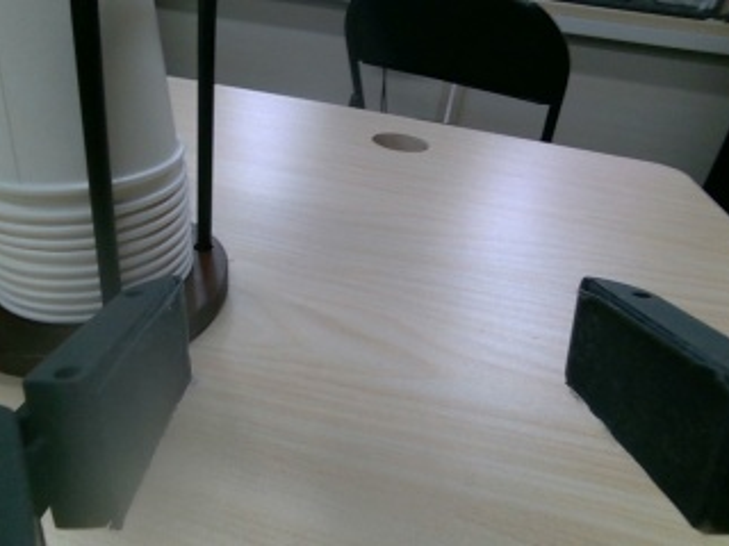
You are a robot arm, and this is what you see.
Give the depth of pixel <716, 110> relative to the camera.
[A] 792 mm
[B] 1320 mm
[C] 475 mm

[B] 1320 mm

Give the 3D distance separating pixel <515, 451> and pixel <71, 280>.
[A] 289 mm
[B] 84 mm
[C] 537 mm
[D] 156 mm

[D] 156 mm

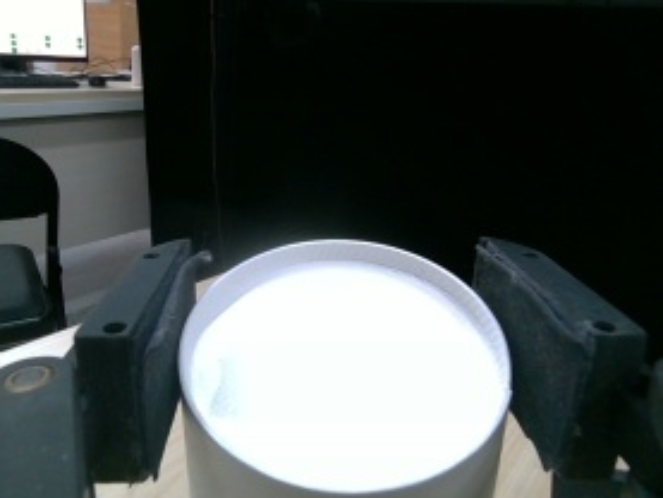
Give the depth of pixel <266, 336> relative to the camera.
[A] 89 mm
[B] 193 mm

[A] 89 mm

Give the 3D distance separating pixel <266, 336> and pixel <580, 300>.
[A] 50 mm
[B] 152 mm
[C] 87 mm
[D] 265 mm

[A] 50 mm

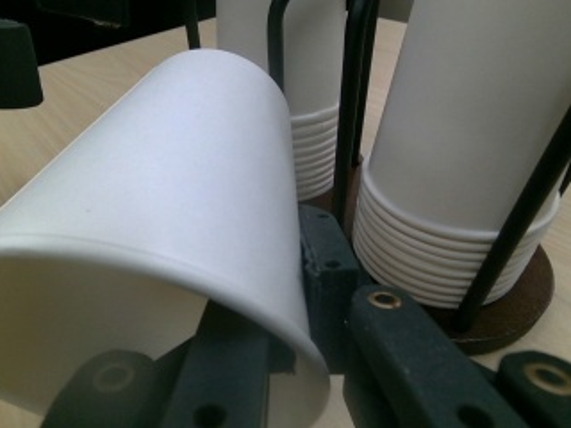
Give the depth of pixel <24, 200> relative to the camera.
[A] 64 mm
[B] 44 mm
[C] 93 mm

[A] 64 mm

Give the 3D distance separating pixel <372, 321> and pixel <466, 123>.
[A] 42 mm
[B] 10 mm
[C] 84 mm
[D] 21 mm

[C] 84 mm

